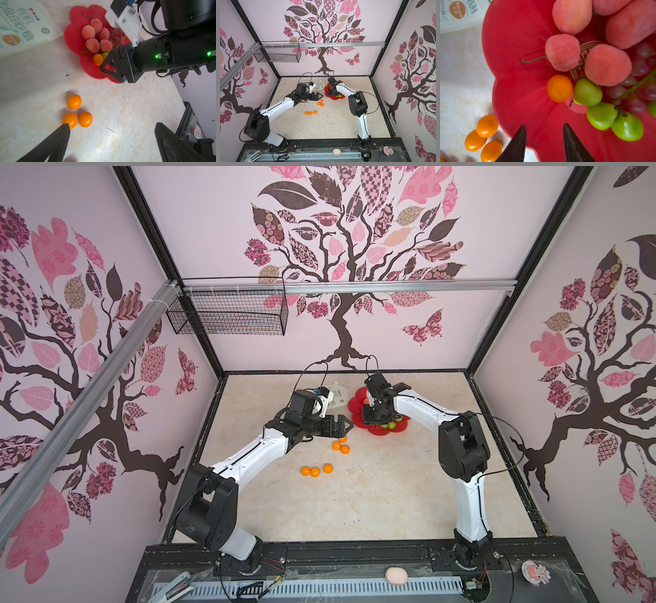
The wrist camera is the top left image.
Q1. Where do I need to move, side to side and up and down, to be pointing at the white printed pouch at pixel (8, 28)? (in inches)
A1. Left by 8.6 inches and up by 3.5 inches.

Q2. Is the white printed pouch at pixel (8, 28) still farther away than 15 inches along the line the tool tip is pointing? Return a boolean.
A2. False

